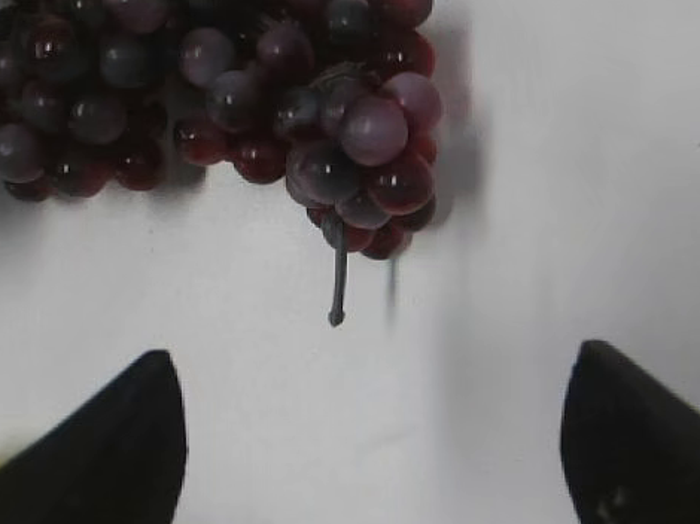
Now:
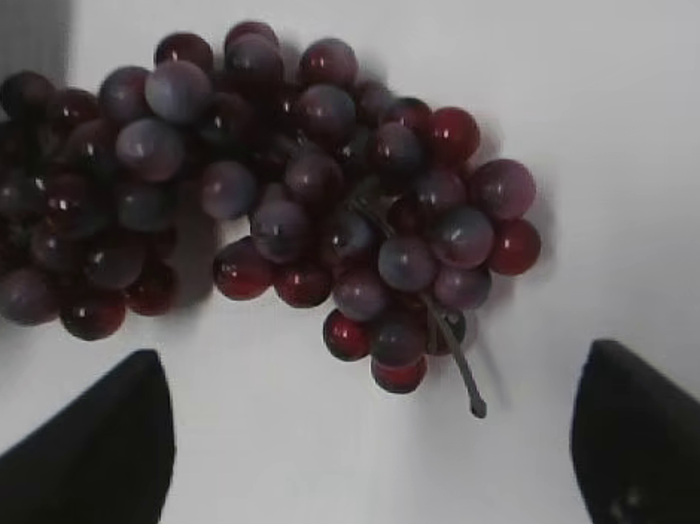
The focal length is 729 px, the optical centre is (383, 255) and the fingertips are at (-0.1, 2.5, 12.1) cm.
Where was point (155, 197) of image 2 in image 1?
[138, 55]
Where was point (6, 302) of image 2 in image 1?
out of view
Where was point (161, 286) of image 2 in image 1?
[147, 162]
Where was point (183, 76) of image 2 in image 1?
out of view
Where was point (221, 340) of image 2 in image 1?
[206, 218]
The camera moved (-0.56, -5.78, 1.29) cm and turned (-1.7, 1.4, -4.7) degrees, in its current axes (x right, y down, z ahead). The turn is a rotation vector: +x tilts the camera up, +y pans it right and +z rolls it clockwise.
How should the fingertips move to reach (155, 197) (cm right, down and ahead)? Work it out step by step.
Match in image 1: (138, 55)
Lens distortion: small
With the camera's turn undone = (138, 55) rotated by (1.7, -1.4, 4.7) degrees = (134, 9)
Disparity in y = 9 − 197 = -188 px
Pixels from centre = 9 − 255 = -246 px
Depth = (focal length × move down − pixels from centre × move ahead) ÷ disparity = (729 × (-5.78) − (-246) × 1.29) ÷ (-188) = (-4213.62 − (-317.34)) ÷ (-188) = -3896.28 ÷ (-188) = 20.7 cm
Right of the camera = (x − centre x) × depth ÷ focal length = (155 − 383) × 20.7 ÷ 729 = -6.5 cm
Down from the camera = (y − centre y) × depth ÷ focal length = (197 − 255) × 20.7 ÷ 729 = -1.6 cm
From the fingertips = (right, down, depth) − fingertips = (-6.5, -1.6, 20.7) − (-0.1, 2.5, 12.1) = (-6.4, -4.1, 8.6) cm
Between the fingers? no
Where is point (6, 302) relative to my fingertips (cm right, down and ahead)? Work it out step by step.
Match in image 1: out of view, so can't triangulate
Estimated depth ≈ 20.8 cm
Right of the camera ≈ -10.6 cm
Down from the camera ≈ 1.3 cm
From the fingertips = (right, down, depth) − fingertips = (-10.6, 1.3, 20.8) − (-0.1, 2.5, 12.1) = (-10.5, -1.2, 8.7) cm
Between the fingers? no
